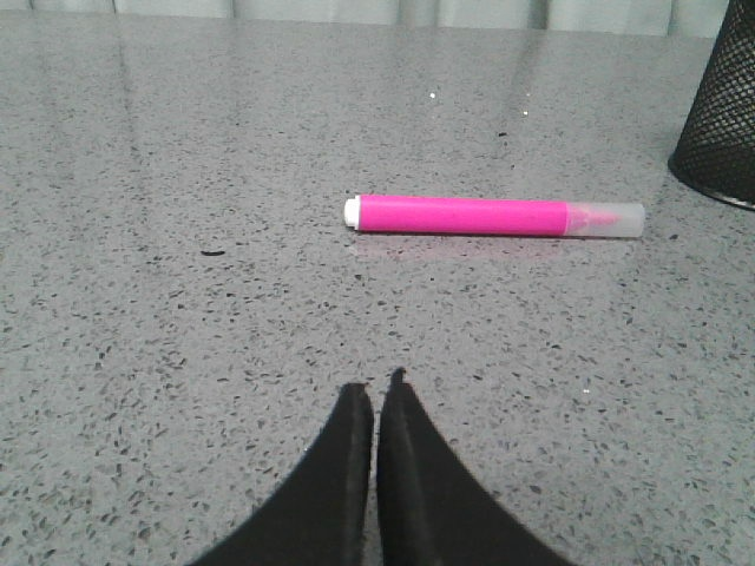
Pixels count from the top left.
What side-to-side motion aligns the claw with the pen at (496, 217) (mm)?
About 54 millimetres to the right.
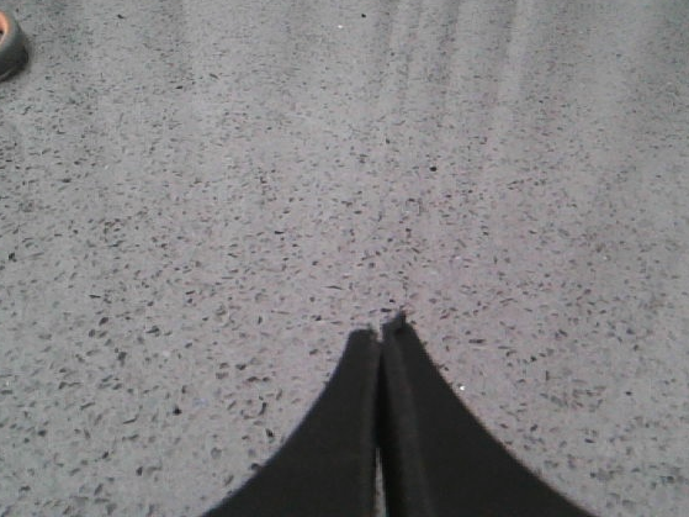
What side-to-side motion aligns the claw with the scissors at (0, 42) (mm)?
About 180 millimetres to the left.
